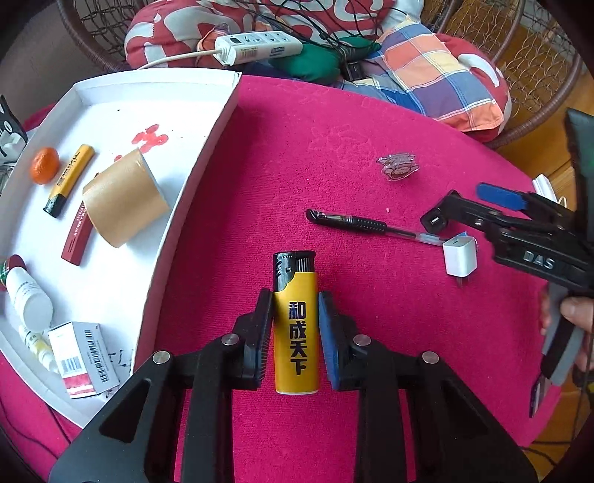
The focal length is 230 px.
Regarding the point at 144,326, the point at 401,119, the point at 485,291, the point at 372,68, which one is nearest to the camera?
the point at 144,326

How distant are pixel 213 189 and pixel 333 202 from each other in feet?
0.318

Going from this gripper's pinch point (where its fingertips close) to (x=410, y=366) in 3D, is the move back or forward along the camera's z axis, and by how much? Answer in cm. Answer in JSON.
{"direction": "back", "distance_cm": 6.4}

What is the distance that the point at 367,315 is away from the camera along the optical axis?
0.157m

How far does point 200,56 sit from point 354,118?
221 millimetres

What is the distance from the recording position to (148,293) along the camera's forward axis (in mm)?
101

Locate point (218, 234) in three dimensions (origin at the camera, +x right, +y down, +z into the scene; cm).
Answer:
(-5.4, -0.6, 15.8)

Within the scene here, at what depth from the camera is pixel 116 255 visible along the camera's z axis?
0.135 metres

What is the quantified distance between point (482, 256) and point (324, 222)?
0.652ft

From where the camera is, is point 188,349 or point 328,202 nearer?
point 188,349

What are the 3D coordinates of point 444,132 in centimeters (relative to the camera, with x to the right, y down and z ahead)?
(22.4, -16.5, 25.8)

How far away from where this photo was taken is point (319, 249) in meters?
0.168

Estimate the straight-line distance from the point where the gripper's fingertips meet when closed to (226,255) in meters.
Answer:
0.059

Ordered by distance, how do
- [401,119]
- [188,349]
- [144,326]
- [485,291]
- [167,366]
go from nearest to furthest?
1. [167,366]
2. [144,326]
3. [188,349]
4. [485,291]
5. [401,119]

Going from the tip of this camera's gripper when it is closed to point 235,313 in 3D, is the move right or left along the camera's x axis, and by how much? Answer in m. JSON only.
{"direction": "left", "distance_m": 0.039}

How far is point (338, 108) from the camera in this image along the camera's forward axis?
226mm

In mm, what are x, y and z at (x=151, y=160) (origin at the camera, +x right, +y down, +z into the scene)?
(-125, -72, 164)

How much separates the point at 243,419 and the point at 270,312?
0.092 m

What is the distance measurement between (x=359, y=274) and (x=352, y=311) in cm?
2.9

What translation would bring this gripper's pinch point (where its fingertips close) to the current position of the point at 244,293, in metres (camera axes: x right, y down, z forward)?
(-0.033, -0.001, 0.018)

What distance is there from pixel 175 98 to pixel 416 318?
0.320 m

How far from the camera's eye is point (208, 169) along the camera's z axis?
173 mm

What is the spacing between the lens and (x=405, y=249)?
18.1 centimetres

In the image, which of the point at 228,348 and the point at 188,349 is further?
the point at 188,349

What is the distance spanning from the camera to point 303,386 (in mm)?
104

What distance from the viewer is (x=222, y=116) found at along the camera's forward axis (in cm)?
15.7
